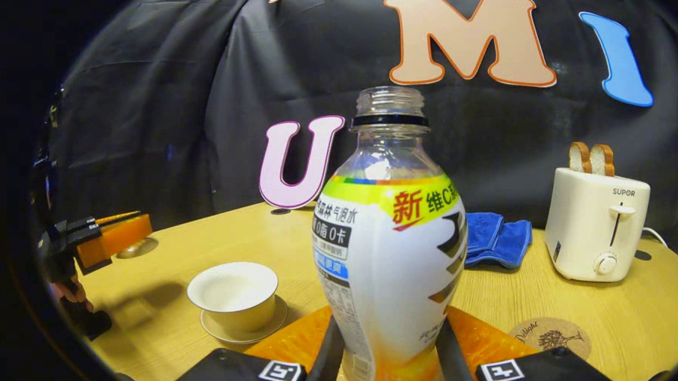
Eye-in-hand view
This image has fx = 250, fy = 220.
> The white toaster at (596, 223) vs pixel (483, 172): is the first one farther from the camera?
No.
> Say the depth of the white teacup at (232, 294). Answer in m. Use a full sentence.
Looking through the camera, the white teacup at (232, 294) is about 0.212 meters away.
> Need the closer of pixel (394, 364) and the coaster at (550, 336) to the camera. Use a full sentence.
Depth-wise, of pixel (394, 364) and the coaster at (550, 336), the nearer is pixel (394, 364).
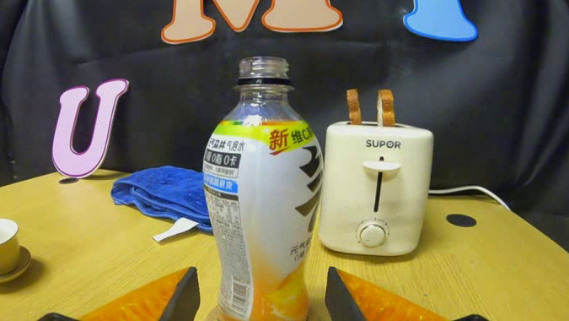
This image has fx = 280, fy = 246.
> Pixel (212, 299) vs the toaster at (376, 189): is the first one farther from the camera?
No.
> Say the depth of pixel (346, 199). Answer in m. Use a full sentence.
Looking through the camera, pixel (346, 199) is about 0.248 meters away.
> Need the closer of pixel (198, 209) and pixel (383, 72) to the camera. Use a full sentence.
Depth-wise, of pixel (198, 209) and pixel (383, 72), the nearer is pixel (198, 209).
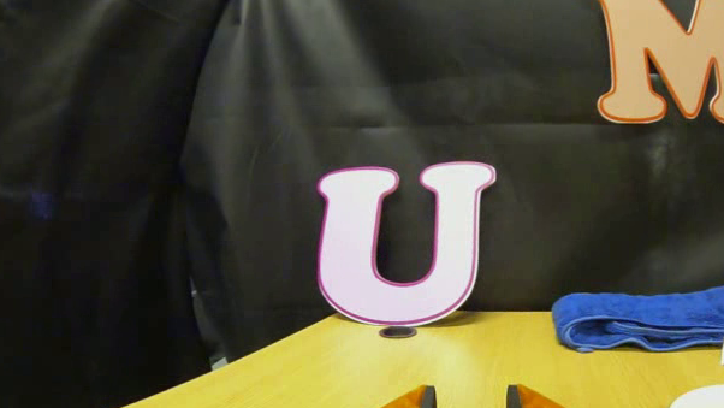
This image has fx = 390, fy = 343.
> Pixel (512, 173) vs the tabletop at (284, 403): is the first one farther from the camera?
Yes.
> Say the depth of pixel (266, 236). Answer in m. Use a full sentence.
Looking through the camera, pixel (266, 236) is about 0.768 meters away.
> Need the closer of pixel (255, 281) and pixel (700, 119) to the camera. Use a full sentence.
Depth-wise, of pixel (255, 281) and pixel (700, 119), the nearer is pixel (700, 119).
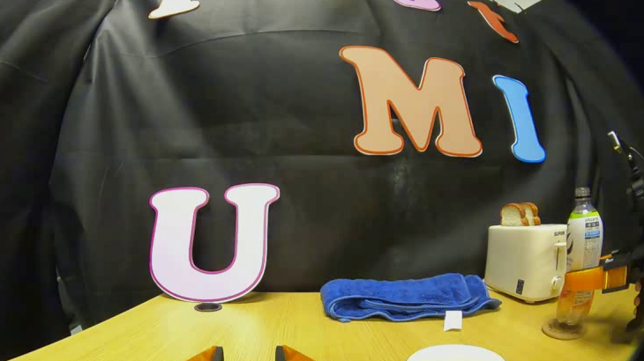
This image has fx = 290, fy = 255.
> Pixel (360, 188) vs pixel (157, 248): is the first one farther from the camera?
Yes.
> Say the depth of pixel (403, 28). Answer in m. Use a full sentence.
Looking through the camera, pixel (403, 28) is about 0.795 meters away.
